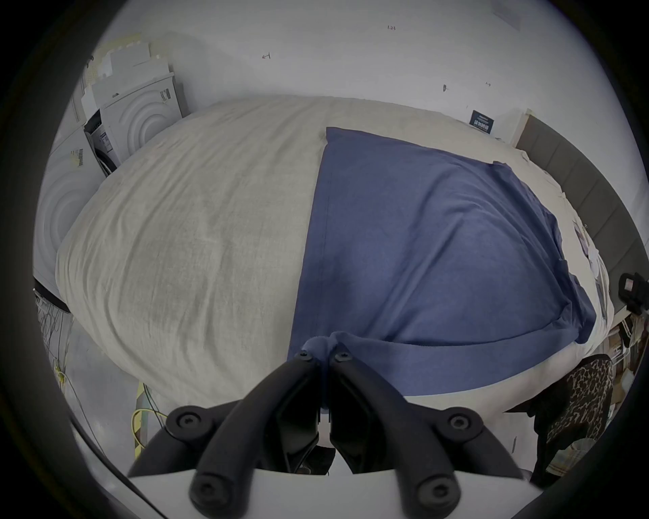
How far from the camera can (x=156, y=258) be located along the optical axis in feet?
0.61

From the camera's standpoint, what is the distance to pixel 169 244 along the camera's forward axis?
0.648ft

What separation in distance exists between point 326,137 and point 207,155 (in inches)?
10.13

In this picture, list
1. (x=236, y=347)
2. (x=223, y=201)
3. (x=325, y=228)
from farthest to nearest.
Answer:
1. (x=223, y=201)
2. (x=325, y=228)
3. (x=236, y=347)

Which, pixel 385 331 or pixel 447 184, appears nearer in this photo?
pixel 385 331

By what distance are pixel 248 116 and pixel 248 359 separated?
67.9cm

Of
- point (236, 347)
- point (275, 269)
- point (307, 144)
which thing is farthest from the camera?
point (307, 144)

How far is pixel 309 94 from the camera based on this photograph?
0.80 metres

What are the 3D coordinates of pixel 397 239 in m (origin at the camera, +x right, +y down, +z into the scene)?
(0.080, -0.023, 0.204)

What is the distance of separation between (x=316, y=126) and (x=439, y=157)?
29.6 cm

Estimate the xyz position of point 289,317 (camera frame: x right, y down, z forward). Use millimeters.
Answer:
(-30, 49, 158)

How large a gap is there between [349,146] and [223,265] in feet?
0.98

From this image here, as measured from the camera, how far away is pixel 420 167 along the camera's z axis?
0.972 ft

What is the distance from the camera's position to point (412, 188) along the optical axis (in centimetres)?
25.9

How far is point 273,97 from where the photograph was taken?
0.73 m

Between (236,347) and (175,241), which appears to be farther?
(175,241)

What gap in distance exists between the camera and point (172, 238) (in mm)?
202

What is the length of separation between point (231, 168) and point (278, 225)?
0.579 ft

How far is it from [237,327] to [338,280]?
0.10 metres

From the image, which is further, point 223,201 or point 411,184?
point 411,184

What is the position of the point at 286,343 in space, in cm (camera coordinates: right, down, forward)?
(-3.2, 6.8, 14.6)

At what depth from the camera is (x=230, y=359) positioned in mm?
135

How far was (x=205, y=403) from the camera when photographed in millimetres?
111
